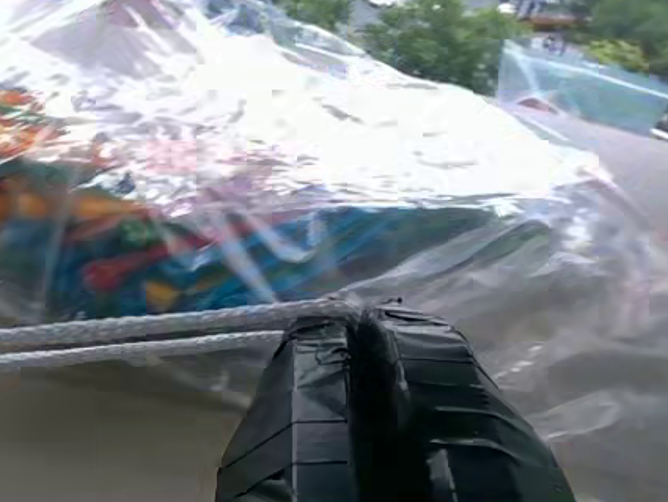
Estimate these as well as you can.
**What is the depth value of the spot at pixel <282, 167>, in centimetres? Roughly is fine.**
about 16 centimetres

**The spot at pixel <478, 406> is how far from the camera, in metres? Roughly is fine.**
about 0.07 metres

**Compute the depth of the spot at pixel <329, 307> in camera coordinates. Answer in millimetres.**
about 92 millimetres

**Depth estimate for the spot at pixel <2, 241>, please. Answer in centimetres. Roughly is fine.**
about 15 centimetres

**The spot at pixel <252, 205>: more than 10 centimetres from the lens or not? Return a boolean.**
true

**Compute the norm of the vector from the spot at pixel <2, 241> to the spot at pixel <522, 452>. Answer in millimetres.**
about 140 millimetres

